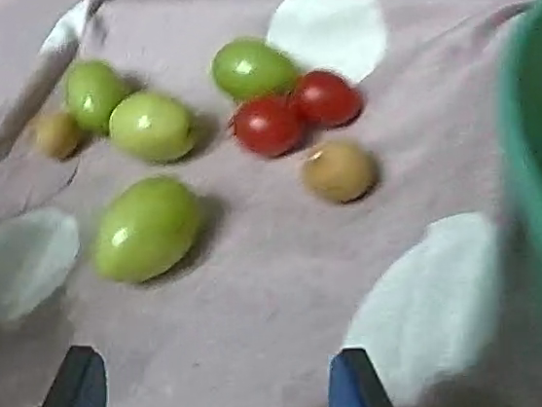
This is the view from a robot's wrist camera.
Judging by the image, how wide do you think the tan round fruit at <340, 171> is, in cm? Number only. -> 3.0
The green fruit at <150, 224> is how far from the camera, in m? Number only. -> 0.235
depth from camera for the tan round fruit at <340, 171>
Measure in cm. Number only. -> 23.3
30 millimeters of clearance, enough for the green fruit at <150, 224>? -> no
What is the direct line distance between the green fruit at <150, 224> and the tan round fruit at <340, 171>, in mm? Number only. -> 78
